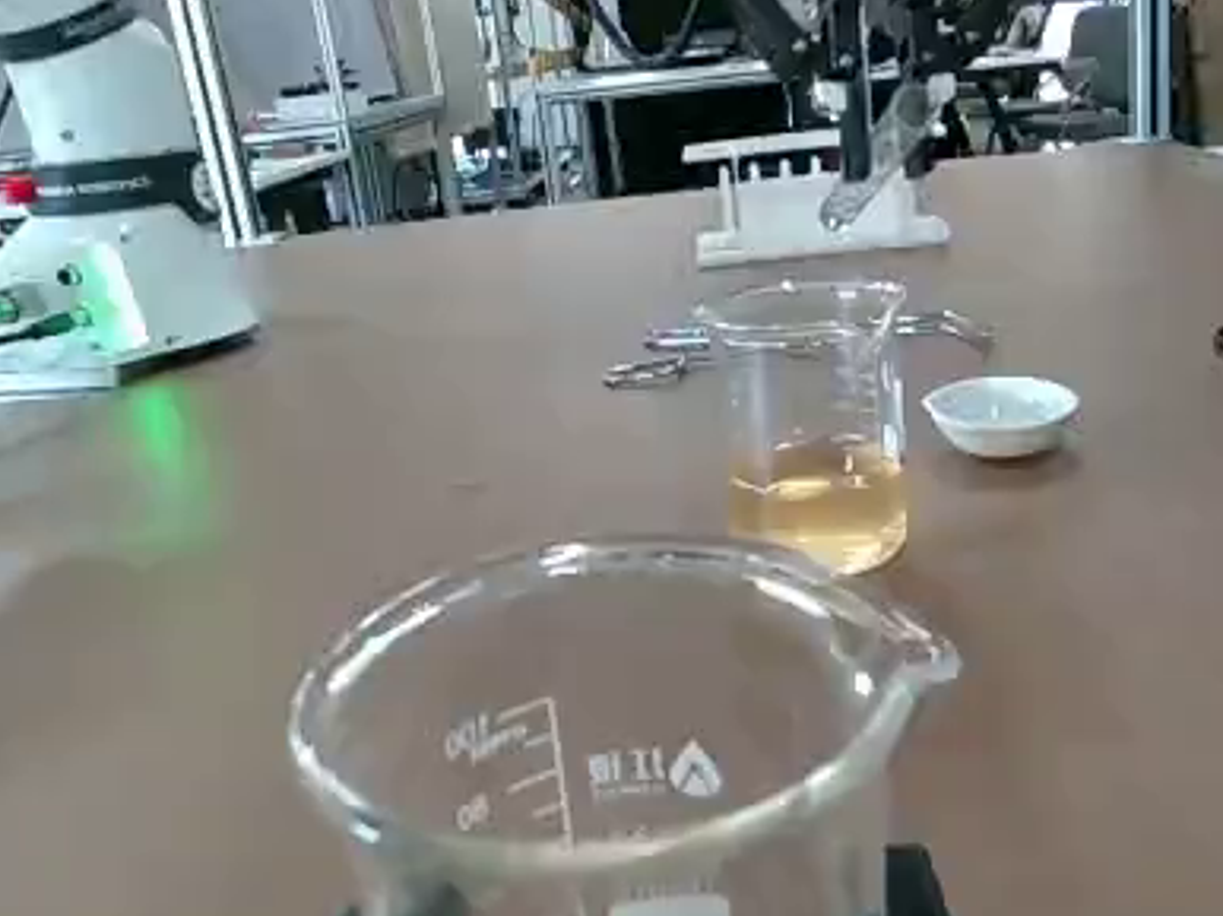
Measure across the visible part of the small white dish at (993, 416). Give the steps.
Actual span ≈ 5.9 cm
Edges: (933, 418), (1069, 418)
Apparent span = 1069 − 933 = 136 px
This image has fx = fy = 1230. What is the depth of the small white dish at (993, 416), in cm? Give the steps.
Depth = focal length × actual span / apparent span = 1230 × 5.9 / 136 = 53.4 cm
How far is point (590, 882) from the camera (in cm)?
11.5
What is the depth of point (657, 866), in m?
0.116
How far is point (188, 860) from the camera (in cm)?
33.3
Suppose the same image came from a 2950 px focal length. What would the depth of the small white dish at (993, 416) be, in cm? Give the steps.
Depth = focal length × actual span / apparent span = 2950 × 5.9 / 136 = 128.0 cm
